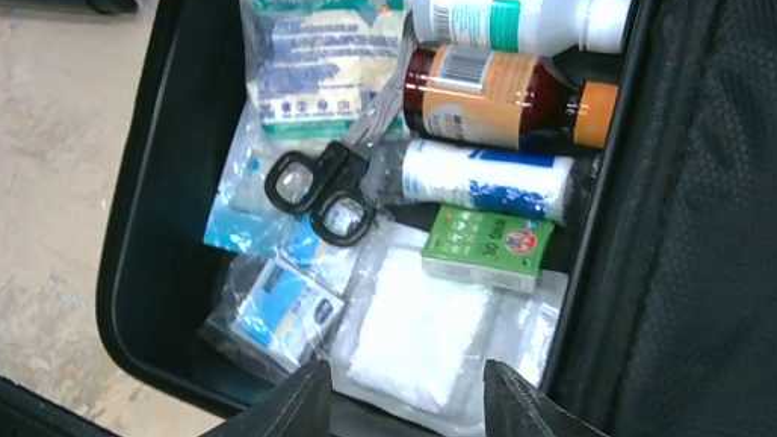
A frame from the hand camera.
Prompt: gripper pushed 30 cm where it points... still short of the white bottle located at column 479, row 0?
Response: no

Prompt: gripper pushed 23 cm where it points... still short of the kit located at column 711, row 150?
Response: no

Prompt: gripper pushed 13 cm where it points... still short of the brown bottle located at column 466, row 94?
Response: yes

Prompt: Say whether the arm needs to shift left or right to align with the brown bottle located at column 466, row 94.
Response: My answer: right.

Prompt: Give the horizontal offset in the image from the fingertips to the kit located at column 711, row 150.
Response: I'd say 10.6 cm right.

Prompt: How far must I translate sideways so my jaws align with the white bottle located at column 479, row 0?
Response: It comes to 3.3 cm right.

